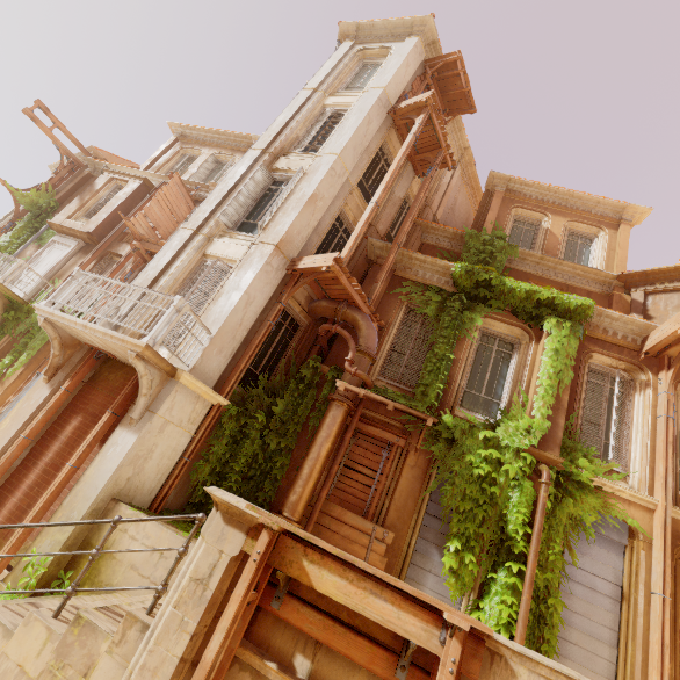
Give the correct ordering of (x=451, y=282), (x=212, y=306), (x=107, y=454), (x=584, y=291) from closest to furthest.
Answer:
1. (x=107, y=454)
2. (x=212, y=306)
3. (x=451, y=282)
4. (x=584, y=291)

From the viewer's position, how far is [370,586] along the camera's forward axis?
3253 mm

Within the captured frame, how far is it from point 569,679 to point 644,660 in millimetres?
6373

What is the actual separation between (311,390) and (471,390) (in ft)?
14.5

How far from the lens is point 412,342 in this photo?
35.5ft

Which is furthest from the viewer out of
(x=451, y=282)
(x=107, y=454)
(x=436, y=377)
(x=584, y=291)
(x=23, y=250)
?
(x=23, y=250)

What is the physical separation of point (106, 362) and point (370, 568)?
26.1ft

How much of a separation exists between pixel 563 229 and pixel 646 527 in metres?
11.6

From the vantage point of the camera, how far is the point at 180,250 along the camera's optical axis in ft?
33.0

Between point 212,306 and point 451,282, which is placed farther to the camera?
point 451,282

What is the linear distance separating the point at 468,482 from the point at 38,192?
23.0 meters

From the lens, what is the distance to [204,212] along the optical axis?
10.7 m

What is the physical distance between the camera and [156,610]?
12.7ft

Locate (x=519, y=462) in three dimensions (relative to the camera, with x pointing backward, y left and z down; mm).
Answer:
(-8570, -4117, 2807)

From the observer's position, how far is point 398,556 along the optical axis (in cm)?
802

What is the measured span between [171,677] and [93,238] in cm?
1811

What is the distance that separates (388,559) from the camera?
7992 millimetres

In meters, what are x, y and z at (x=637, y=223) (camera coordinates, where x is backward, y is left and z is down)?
(-15.49, -12.46, -4.89)

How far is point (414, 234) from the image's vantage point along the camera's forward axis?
15.1m

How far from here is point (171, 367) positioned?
7233 millimetres

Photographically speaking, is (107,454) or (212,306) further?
(212,306)

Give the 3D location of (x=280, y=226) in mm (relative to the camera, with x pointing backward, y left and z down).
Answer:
(-9672, 1565, -2965)

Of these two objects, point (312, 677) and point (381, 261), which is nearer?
point (312, 677)
